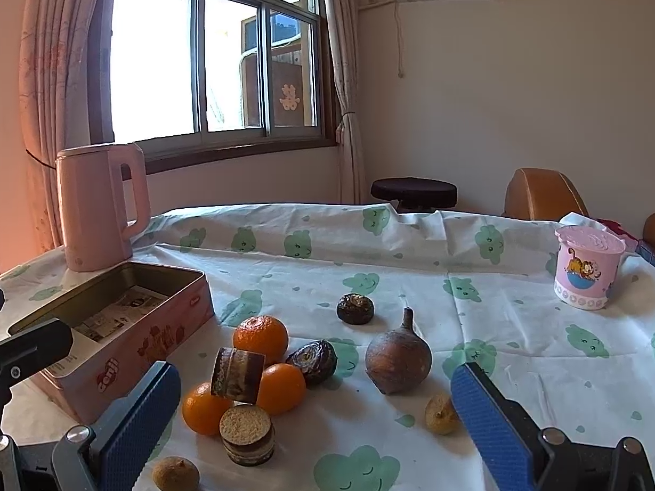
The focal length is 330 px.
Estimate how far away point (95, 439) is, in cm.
6.2
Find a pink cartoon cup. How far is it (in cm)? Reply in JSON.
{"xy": [587, 268], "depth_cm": 28.6}
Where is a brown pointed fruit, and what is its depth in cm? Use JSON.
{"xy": [398, 362], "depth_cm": 21.4}
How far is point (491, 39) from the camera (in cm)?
169.4
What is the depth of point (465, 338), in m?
0.28
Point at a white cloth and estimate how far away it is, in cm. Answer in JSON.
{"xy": [551, 383], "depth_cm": 21.0}
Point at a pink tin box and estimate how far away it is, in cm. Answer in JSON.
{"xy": [136, 351], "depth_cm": 23.9}
